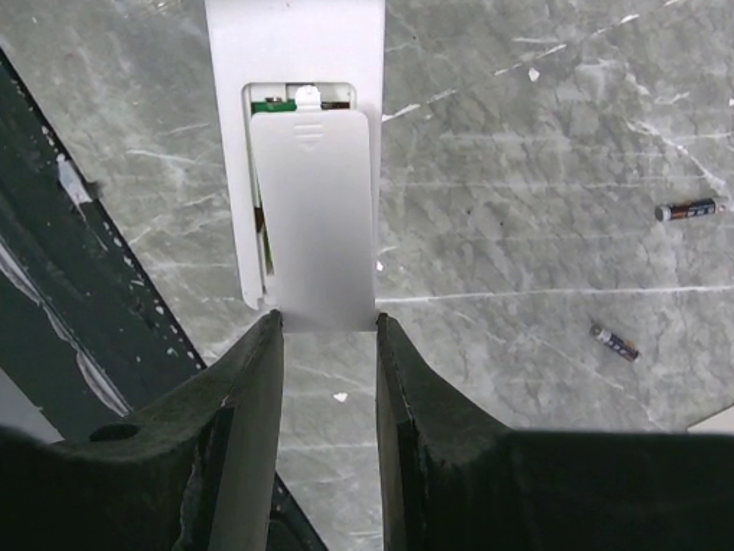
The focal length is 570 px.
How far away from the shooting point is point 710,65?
12.56 inches

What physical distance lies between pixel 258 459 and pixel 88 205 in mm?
272

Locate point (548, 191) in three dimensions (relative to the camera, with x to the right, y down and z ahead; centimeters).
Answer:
(11.0, -5.1, 34.6)

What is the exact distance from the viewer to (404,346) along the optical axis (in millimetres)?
116

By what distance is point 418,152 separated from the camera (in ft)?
1.072

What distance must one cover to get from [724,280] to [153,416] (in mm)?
413

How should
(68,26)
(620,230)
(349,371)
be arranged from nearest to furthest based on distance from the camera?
(68,26), (620,230), (349,371)

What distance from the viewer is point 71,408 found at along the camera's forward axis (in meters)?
0.385

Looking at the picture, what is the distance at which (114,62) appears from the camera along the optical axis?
28.7 centimetres

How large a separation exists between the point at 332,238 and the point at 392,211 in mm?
207

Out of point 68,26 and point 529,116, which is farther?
point 529,116

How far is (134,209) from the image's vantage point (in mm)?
327

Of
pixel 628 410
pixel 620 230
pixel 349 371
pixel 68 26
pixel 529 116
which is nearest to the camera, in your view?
pixel 68 26

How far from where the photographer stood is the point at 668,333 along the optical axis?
408 millimetres

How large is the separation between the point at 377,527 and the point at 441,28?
1.262ft

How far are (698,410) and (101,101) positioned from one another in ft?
1.539

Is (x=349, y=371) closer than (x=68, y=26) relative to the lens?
No

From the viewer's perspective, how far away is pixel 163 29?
283mm

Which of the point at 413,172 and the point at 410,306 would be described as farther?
the point at 410,306

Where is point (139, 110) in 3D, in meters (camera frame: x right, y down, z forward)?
(-0.123, -0.089, 0.300)

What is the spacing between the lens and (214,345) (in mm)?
376

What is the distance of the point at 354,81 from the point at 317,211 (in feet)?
0.104

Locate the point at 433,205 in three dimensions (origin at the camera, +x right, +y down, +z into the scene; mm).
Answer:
(40, -42, 343)
